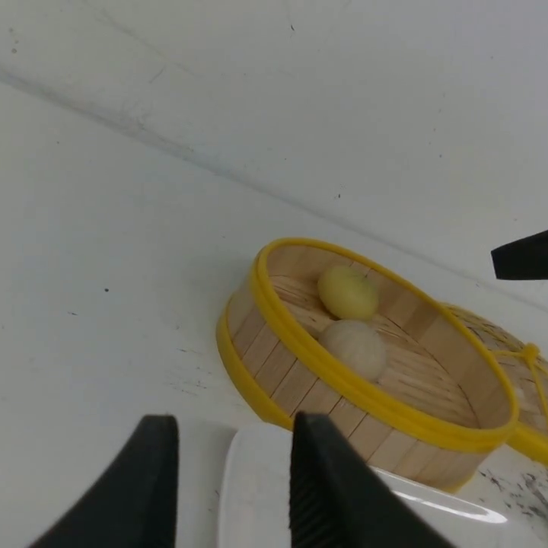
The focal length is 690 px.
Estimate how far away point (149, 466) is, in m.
0.09
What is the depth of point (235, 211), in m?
0.75
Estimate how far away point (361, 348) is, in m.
0.49
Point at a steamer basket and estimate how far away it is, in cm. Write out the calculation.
Position in the image: (424, 419)
Endpoints: (232, 296), (506, 439)
Size in pixels = sqrt((506 - 232)**2 + (439 - 296)**2) = 309 px
Physical size ~ 21.2 cm
Depth = focal length * physical size / size in pixels = 690 * 21.2 / 309 = 47.3 cm
